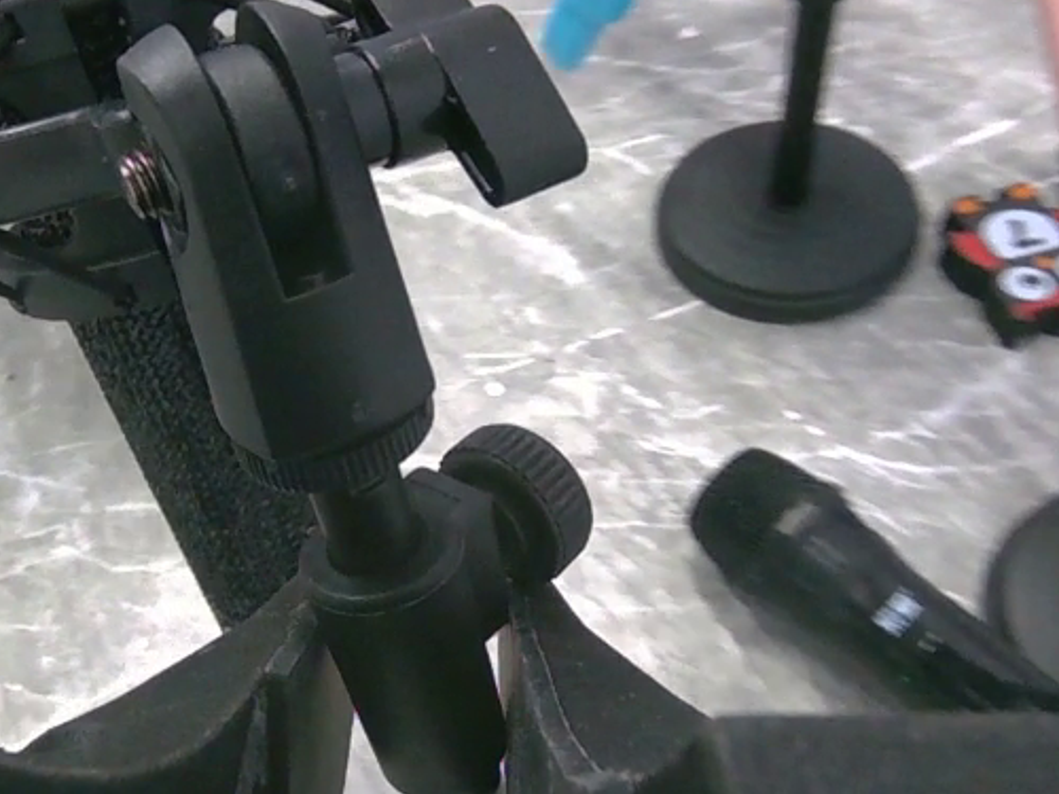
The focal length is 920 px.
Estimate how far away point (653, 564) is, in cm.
34.2
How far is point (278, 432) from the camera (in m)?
0.088
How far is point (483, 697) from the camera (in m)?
0.114
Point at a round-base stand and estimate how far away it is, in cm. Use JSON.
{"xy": [791, 267], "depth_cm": 38.8}
